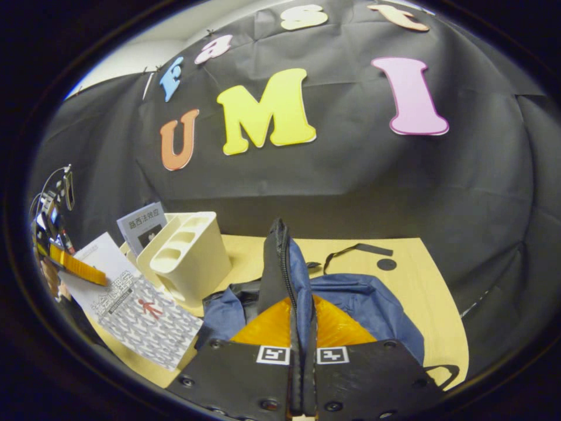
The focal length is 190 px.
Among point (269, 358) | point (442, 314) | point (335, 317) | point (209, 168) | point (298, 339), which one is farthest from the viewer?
point (209, 168)

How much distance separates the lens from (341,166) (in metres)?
0.49

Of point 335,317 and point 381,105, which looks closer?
point 335,317

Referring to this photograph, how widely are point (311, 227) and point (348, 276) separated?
0.28 m

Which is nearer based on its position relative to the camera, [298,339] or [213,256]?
[298,339]

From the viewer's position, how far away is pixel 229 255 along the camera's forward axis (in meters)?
0.61

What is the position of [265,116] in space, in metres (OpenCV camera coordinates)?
(-0.057, -0.342, 0.544)

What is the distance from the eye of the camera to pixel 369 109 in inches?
15.62

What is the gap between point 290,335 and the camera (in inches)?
3.22

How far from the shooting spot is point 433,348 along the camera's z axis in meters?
0.15

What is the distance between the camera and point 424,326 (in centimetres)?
20.8

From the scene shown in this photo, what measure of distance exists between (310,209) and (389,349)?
21.08 inches

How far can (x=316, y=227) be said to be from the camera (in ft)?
1.98

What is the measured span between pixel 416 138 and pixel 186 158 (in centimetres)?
84.9

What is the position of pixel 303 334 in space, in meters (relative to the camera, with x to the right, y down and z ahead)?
(0.011, 0.077, 0.084)

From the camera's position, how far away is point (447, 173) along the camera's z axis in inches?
14.09

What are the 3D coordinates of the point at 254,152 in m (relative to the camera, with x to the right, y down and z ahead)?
(-0.087, -0.213, 0.598)

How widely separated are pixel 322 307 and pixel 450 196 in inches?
20.65

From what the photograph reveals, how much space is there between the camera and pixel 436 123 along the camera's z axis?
0.30 m

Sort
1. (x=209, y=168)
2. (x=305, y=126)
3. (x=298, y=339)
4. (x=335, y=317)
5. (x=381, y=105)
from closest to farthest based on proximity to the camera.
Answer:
(x=298, y=339) → (x=335, y=317) → (x=381, y=105) → (x=305, y=126) → (x=209, y=168)

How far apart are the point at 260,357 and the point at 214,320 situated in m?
0.33

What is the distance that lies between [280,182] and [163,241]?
0.41 meters

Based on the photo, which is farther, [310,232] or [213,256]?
[310,232]
